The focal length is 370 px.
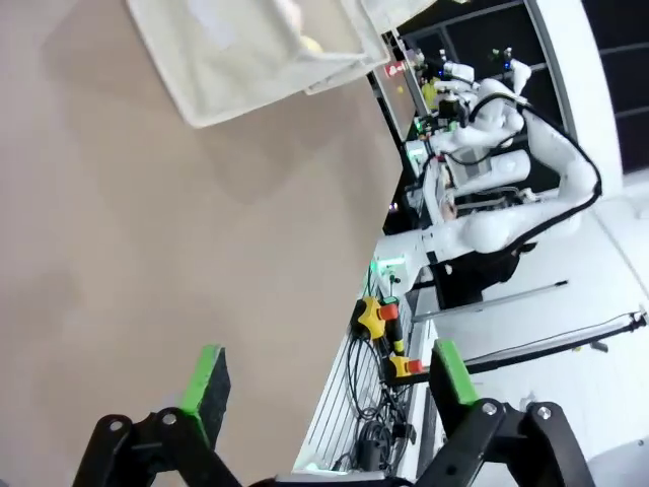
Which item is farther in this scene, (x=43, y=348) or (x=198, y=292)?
(x=198, y=292)

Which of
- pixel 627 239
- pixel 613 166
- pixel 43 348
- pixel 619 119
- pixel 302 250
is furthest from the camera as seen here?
pixel 613 166

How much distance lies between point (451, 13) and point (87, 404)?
14.815 ft

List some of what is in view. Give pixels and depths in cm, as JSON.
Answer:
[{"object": "basket", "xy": [233, 61], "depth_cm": 28.1}]

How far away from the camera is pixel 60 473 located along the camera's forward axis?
142mm

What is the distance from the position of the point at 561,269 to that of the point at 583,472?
3510 millimetres

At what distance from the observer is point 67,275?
0.621ft

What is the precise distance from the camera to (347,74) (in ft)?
1.92

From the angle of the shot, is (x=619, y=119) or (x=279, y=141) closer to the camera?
(x=279, y=141)

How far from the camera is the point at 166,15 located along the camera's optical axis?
268mm

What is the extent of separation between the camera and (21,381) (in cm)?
14.4

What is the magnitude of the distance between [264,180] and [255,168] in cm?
1.8

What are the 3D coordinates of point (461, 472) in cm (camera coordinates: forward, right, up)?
(7.1, 3.2, -5.2)

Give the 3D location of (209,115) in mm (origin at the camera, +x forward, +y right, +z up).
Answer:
(330, -110, 130)

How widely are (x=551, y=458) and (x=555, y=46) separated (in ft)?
14.03

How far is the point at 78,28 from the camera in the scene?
215 mm

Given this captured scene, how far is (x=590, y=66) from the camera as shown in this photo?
2.81m

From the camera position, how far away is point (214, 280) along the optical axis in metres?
0.31
